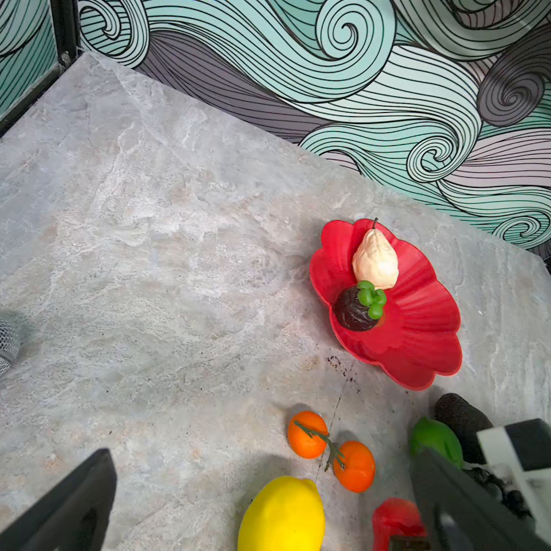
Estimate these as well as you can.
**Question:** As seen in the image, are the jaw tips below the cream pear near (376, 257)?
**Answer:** yes

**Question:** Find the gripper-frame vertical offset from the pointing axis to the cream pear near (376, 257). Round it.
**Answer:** 0.08 meters down

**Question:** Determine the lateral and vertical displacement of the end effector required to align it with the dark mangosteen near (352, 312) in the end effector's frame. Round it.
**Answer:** 0.12 meters right, 0.13 meters down

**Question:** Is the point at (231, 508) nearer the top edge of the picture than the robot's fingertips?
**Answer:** no

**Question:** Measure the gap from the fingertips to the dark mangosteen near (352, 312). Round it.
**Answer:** 0.33 meters

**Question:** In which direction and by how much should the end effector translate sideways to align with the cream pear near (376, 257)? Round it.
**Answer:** 0.17 meters right

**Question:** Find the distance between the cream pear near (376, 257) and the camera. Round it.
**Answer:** 0.45 meters

